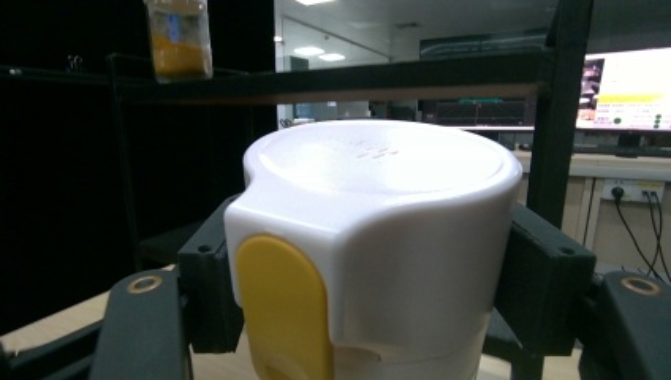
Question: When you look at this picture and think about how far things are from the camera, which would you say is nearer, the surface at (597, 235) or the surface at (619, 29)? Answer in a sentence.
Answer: Measured from the camera, the closer of the surface at (597, 235) and the surface at (619, 29) is the surface at (597, 235).

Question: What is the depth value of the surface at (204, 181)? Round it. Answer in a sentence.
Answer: The distance from the camera to the surface at (204, 181) is 1.4 m.

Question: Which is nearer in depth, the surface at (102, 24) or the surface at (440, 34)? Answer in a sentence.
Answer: The surface at (102, 24) and the surface at (440, 34) differ in depth, and the closer of them is the surface at (102, 24).

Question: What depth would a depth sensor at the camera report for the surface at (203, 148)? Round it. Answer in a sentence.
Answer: The estimated depth of the surface at (203, 148) from the camera is 1.4 m.

